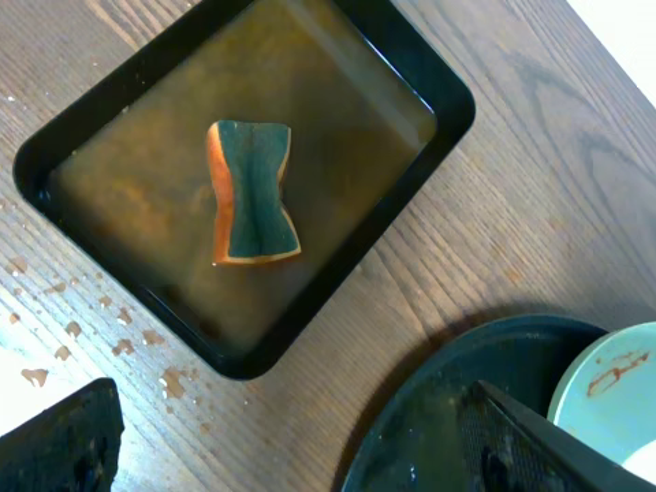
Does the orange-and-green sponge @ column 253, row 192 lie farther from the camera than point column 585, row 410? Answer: Nope
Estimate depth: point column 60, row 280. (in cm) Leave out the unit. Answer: 25.8
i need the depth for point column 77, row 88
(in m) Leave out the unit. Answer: 0.274
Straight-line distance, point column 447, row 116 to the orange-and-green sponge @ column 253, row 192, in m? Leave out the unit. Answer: 0.176
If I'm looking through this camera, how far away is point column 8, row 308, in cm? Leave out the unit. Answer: 24.6
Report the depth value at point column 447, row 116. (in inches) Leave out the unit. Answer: 14.1
